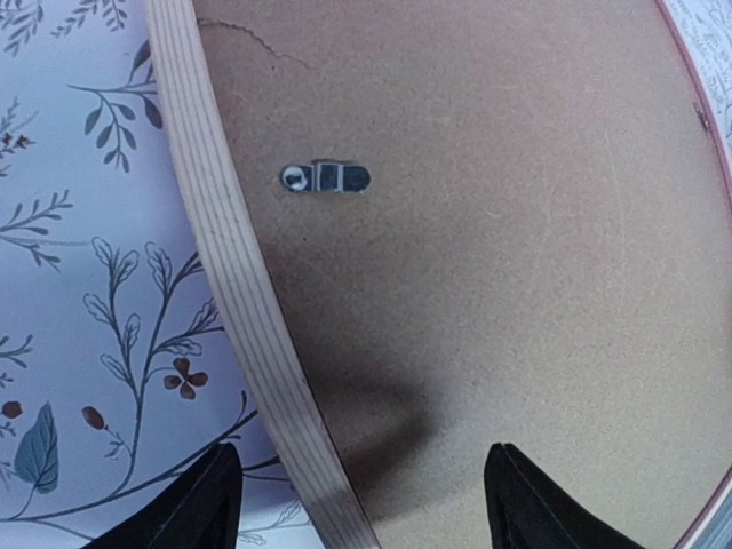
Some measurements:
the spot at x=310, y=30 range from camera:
11.0 cm.
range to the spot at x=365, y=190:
11.3 cm.
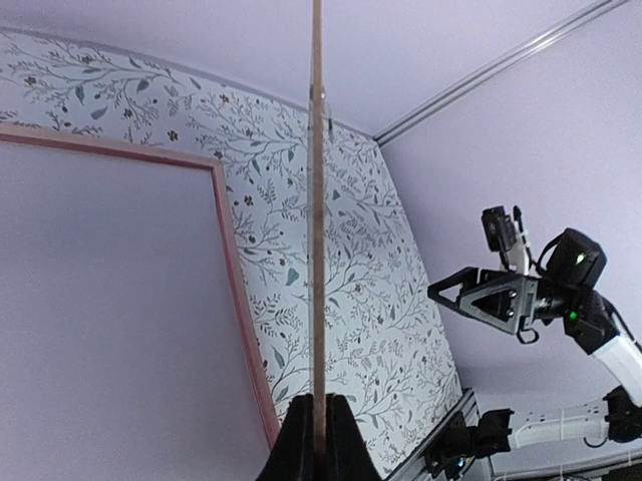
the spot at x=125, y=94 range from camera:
38.5 cm.
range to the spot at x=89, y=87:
34.6 cm.
